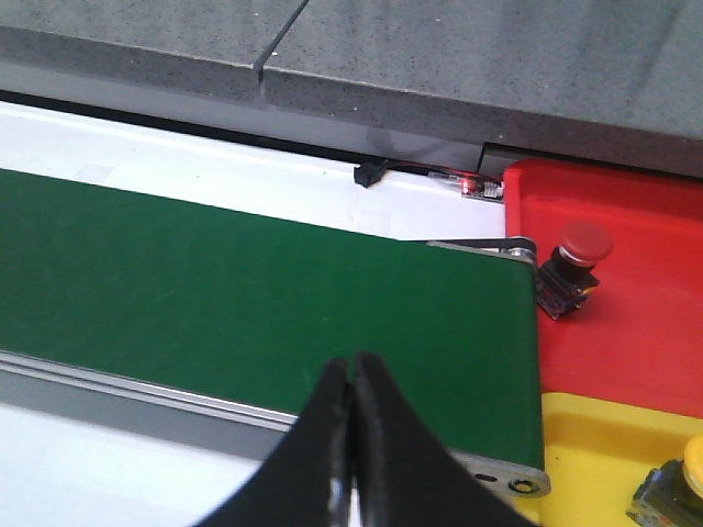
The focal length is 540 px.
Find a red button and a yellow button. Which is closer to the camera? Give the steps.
Red button: at (582, 245), depth ≈ 38.9 cm
Yellow button: at (691, 464), depth ≈ 28.4 cm
Comparison: 28.4 < 38.9
Answer: yellow button
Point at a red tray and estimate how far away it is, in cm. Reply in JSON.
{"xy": [643, 331], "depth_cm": 43.3}
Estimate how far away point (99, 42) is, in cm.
51.9
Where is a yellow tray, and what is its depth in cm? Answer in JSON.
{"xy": [604, 450], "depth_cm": 35.8}
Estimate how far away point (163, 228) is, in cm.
38.7
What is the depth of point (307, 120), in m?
0.549
